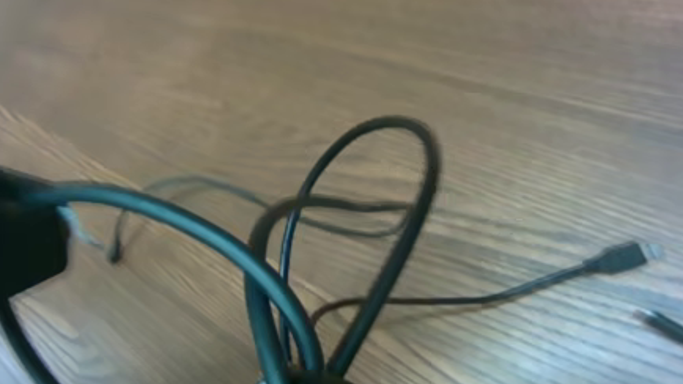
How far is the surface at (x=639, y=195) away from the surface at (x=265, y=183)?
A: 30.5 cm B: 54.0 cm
A
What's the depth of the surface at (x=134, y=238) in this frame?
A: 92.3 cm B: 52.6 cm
B
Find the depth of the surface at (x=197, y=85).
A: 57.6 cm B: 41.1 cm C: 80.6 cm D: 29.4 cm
A
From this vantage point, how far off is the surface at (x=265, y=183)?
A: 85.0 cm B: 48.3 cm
B
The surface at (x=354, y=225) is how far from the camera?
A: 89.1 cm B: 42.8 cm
B
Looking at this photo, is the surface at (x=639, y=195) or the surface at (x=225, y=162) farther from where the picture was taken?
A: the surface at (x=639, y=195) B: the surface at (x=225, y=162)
B
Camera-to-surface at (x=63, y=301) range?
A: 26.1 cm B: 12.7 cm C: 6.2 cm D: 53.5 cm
D
